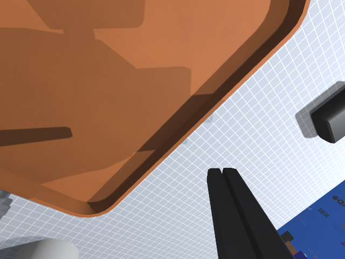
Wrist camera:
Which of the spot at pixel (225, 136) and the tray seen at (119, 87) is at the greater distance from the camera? the spot at pixel (225, 136)
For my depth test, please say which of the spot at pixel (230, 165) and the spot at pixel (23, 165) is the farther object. the spot at pixel (230, 165)
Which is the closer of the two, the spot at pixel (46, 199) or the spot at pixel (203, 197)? the spot at pixel (46, 199)
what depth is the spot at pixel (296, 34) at around 14.2 cm
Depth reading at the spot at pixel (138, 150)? around 15.4 cm
